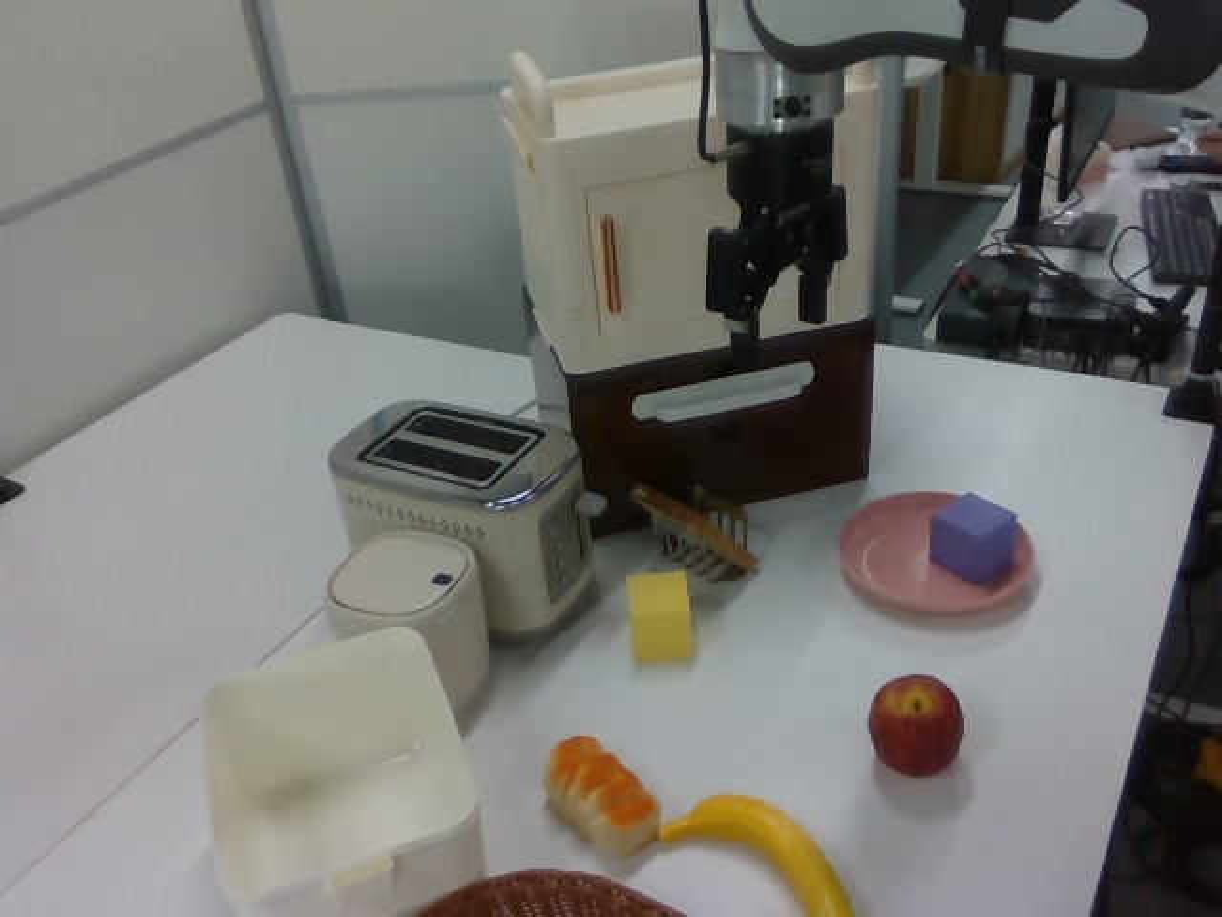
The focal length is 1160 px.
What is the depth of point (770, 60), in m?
0.757
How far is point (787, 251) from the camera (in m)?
0.835
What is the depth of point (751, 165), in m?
0.803
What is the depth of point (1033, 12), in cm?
58.2
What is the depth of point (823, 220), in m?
0.895
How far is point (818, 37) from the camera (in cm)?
64.0
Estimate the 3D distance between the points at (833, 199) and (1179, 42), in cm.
33.6
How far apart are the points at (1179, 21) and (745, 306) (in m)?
0.343
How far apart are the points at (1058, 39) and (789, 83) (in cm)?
21.2
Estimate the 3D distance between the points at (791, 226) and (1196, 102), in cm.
30.3
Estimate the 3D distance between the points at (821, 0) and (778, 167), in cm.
17.6
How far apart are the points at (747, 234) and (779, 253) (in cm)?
3.1
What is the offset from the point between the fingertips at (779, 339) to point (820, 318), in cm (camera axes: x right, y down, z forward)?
3.4, -1.9, 2.1
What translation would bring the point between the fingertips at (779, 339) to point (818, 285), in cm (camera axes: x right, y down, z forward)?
3.1, -4.2, 0.9
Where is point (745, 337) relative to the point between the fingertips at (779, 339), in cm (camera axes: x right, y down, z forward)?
-3.2, 0.4, -5.0
